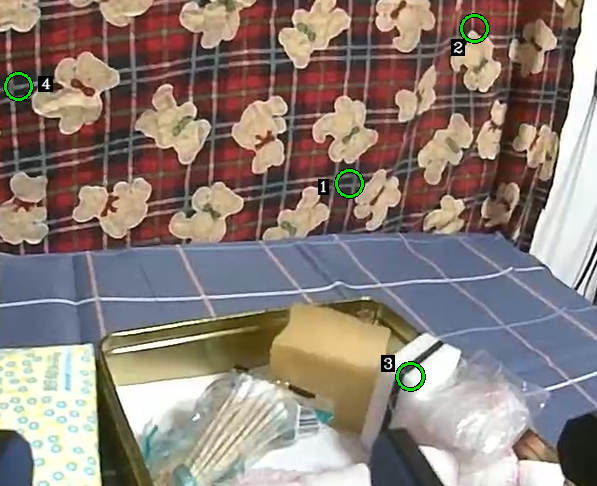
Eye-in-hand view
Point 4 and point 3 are 0.38 meters apart.
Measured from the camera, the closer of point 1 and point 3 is point 3.
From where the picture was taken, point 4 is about 0.40 meters away.
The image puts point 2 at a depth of 0.60 meters.
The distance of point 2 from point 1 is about 0.25 meters.
